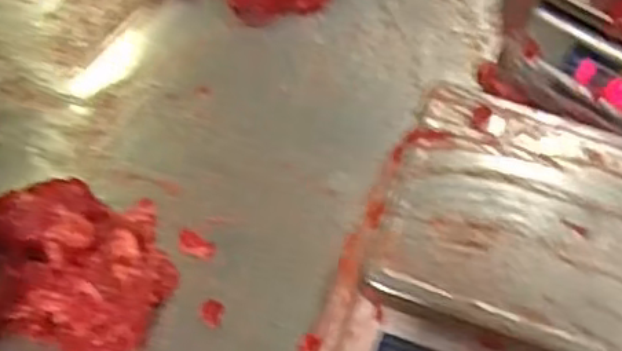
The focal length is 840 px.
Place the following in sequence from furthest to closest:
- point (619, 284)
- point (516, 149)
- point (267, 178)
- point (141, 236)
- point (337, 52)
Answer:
point (337, 52), point (267, 178), point (141, 236), point (516, 149), point (619, 284)

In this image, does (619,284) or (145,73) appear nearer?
(619,284)

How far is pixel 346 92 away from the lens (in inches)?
29.83

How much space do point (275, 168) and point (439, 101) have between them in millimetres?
192

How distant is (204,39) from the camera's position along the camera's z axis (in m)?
0.789

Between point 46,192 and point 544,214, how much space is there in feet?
1.186

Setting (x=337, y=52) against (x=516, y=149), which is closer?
(x=516, y=149)

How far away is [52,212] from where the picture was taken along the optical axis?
617 mm

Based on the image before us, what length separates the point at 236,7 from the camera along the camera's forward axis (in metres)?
0.801

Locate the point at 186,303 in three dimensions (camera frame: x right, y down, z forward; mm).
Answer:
(-93, 95, 626)

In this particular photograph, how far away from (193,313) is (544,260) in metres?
0.263

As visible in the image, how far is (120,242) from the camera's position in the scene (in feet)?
2.027

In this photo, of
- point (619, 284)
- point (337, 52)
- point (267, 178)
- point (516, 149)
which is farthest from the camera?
point (337, 52)

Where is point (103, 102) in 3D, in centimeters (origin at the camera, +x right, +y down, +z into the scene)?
(-18.1, -6.4, 73.2)

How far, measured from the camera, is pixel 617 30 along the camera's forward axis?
67.5 cm

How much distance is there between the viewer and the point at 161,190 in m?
0.686

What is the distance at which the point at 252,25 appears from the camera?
0.800 meters

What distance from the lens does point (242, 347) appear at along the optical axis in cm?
61.2

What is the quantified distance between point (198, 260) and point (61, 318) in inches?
4.52

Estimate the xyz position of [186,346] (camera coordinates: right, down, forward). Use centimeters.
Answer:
(-9.0, 12.4, 61.1)

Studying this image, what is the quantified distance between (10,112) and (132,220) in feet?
0.552

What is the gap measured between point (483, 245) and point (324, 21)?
1.220 ft

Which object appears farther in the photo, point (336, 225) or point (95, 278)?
point (336, 225)
